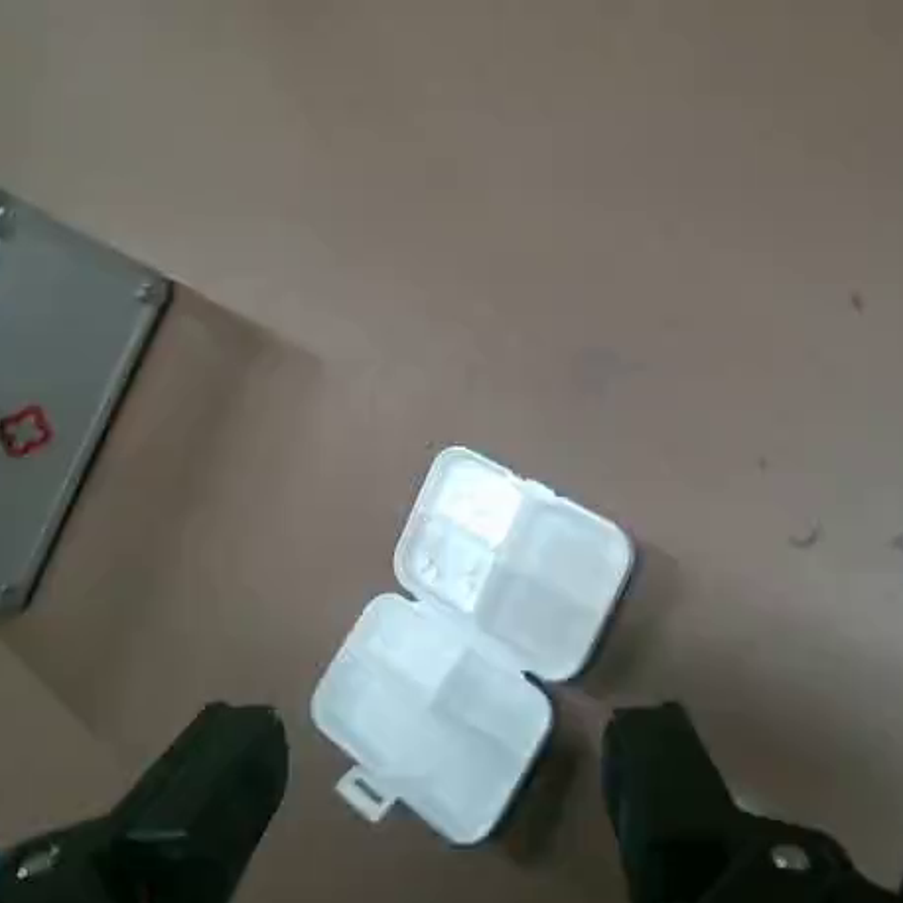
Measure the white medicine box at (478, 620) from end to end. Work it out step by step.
Actual span ≈ 16.2 cm
Edges: (377, 818), (547, 489)
Span in pixels = √((547 − 377)² + (818 − 489)²) = 370 px
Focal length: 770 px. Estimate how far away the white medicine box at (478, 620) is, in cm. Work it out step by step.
Distance from the camera = focal length × actual span / span in pixels = 770 × 16.2 / 370 = 33.7 cm
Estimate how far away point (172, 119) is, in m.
0.545
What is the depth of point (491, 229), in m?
0.408
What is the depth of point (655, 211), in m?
0.368
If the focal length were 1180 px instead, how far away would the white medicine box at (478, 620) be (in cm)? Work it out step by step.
Distance from the camera = focal length × actual span / span in pixels = 1180 × 16.2 / 370 = 51.7 cm
